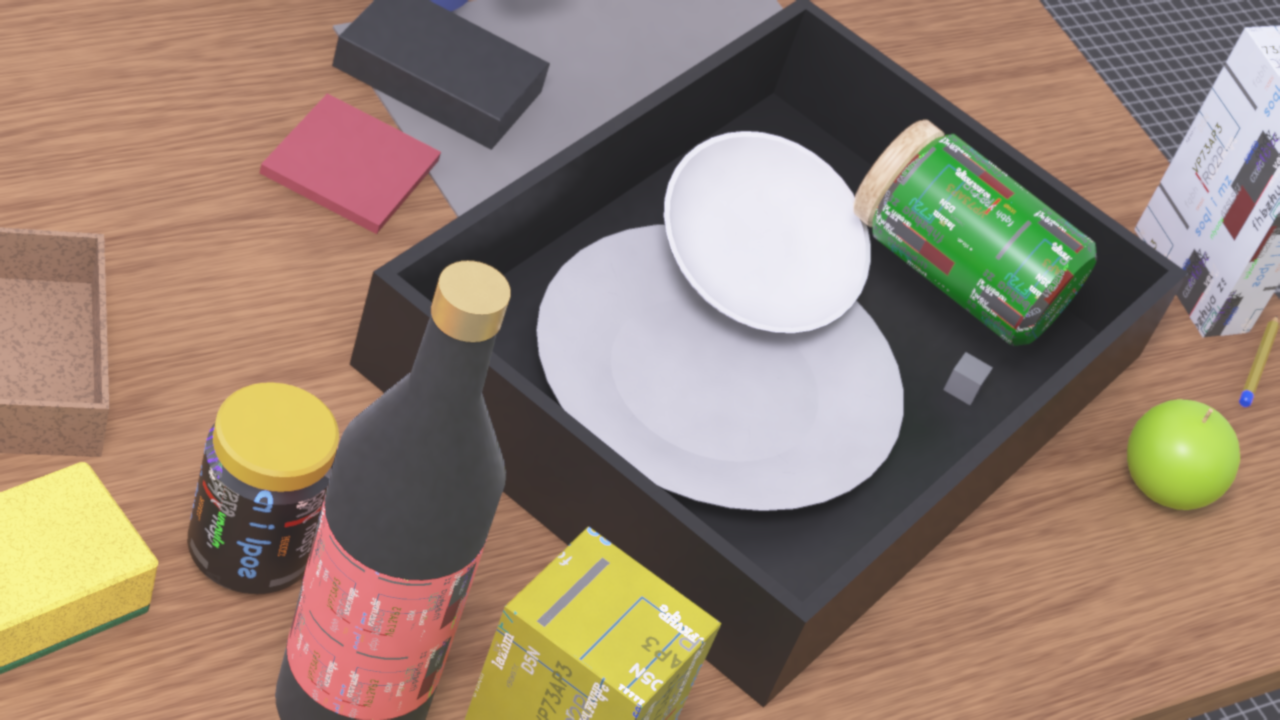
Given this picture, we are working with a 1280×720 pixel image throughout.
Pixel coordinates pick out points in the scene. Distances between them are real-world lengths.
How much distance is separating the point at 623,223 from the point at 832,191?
0.416 ft

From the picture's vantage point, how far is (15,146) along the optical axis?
1.481 meters

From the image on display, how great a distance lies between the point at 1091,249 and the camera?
148.3cm

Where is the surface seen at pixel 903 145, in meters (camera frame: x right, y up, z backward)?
(0.152, 0.124, -1.495)

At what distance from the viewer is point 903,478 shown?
1.475m

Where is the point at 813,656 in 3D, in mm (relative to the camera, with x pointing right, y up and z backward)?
(91, -156, -1364)

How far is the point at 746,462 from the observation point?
1446 mm

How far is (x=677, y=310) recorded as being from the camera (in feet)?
4.969

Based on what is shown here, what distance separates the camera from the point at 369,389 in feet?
4.675

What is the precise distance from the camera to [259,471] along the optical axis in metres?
1.241

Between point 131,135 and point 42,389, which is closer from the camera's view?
point 42,389

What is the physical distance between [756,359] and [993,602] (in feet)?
0.650

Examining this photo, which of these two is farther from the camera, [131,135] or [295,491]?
[131,135]

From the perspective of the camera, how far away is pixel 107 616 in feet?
4.152

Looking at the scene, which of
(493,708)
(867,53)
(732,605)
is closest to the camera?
(493,708)

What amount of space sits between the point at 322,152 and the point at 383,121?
0.060 metres

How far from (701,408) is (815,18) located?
29.9 cm
